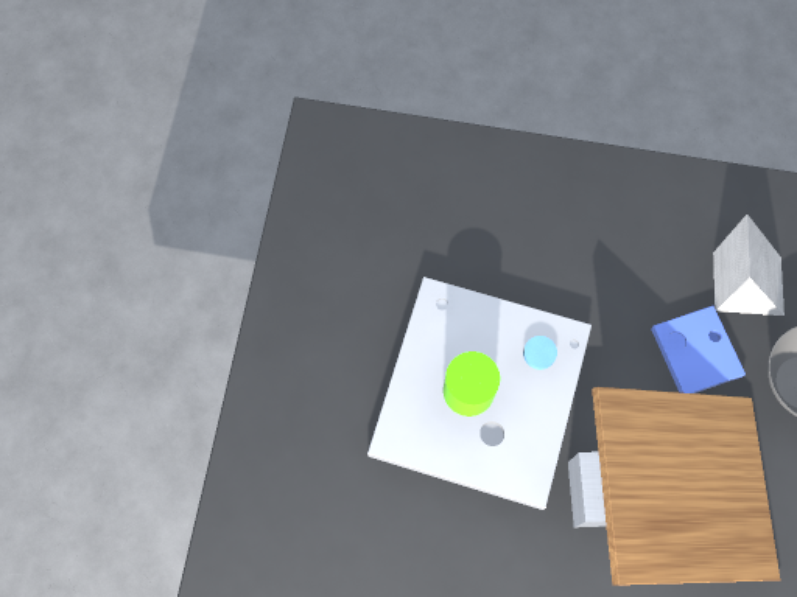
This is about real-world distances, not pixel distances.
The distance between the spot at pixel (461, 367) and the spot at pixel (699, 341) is 9.3 inches.
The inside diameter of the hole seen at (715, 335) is 0.5 inches.
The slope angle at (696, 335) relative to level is 0°.
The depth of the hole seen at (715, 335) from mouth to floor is 0.4 inches.
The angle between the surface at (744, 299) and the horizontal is 90°.
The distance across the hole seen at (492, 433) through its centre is 0.9 inches.
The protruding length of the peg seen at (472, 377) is 2.0 inches.
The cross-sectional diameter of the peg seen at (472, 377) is 1.9 inches.
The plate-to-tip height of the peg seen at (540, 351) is 0.3 inches.
